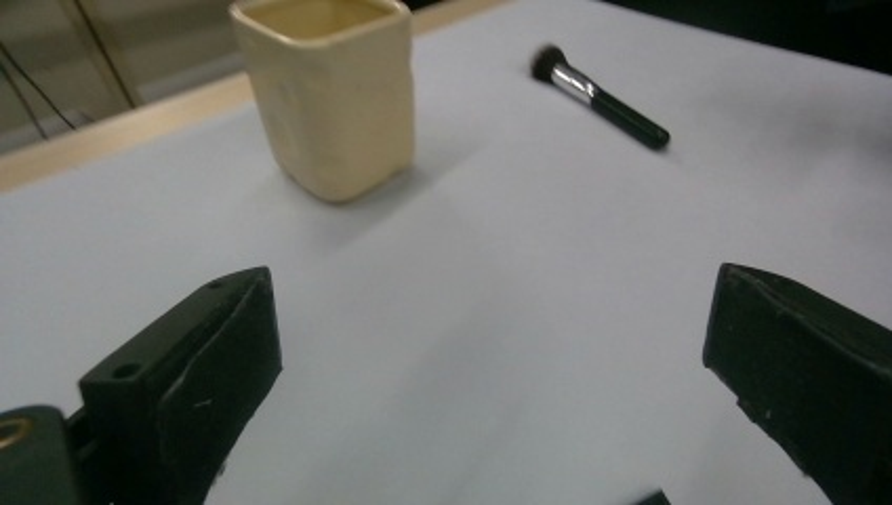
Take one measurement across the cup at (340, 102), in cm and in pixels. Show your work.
True size ≈ 9.5 cm
Opposite edges: (257, 102), (413, 102)
Size in the image = 413 - 257 = 156 px
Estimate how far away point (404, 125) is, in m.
0.299
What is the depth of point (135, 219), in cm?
29.3
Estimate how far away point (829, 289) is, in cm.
26.4
